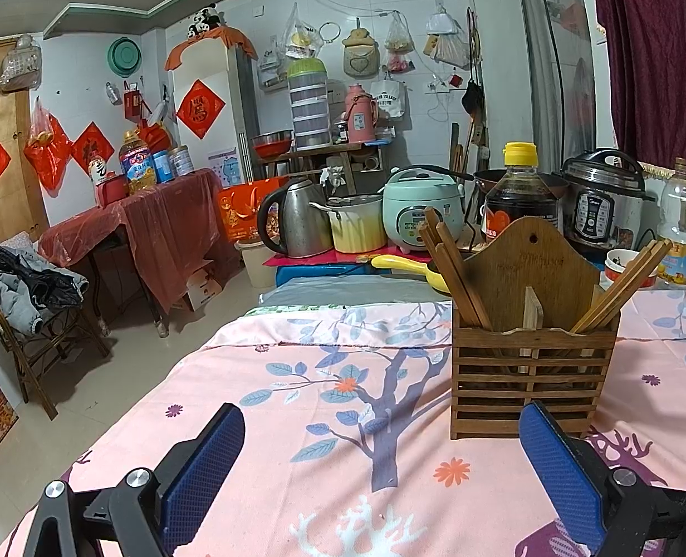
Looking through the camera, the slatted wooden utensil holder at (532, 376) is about 24.6 cm away.
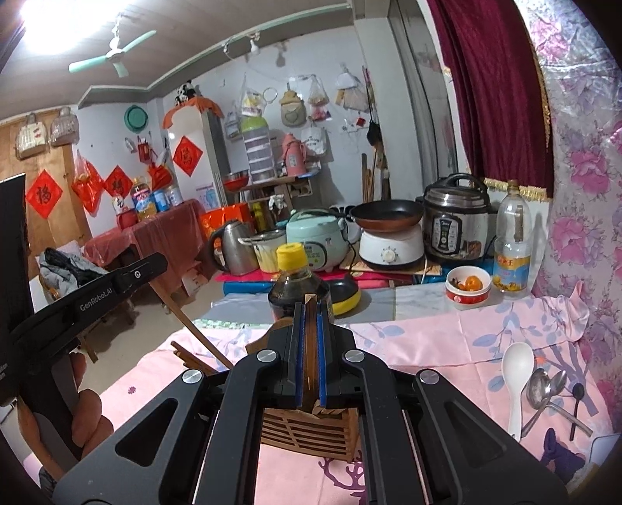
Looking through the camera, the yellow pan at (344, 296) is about 60.1 cm away.
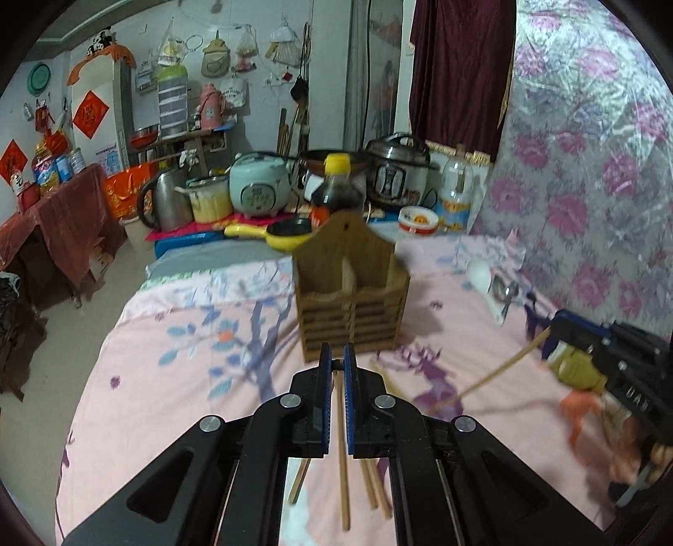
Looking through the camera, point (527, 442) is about 22.7 cm away.
